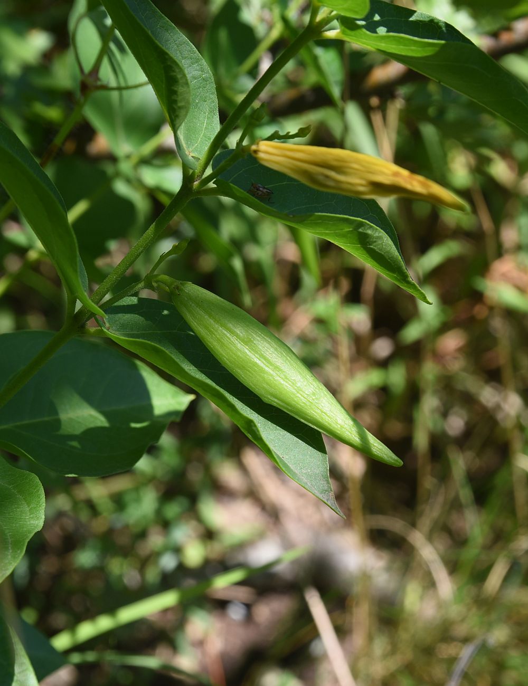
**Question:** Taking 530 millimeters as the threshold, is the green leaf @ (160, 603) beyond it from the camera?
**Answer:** No.

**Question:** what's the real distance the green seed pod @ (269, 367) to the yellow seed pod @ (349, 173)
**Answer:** 39 millimeters.

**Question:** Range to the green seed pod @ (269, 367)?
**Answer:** 182 millimeters.

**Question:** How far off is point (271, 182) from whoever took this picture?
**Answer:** 189 millimeters.

